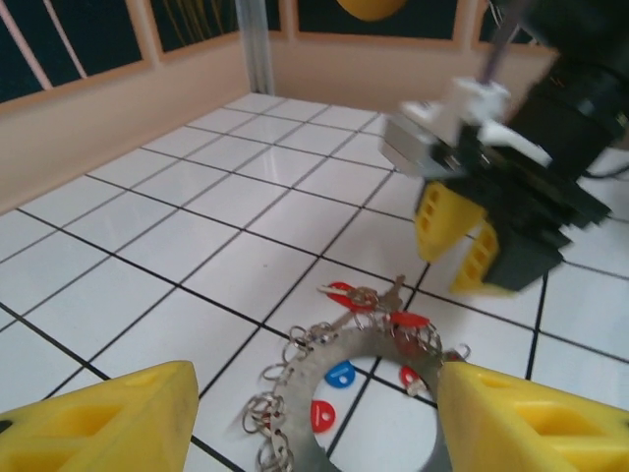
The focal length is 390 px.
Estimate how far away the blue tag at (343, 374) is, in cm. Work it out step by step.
Real size ≈ 2.2 cm
Endpoints: (329, 384), (354, 368)
Apparent size = √((354 − 329)² + (384 − 368)²) = 30 px
Depth = focal length × real size / apparent size = 390 × 2.2 / 30 = 28.6 cm
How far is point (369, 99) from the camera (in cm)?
77.2
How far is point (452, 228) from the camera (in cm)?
28.5
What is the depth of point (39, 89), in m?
0.53
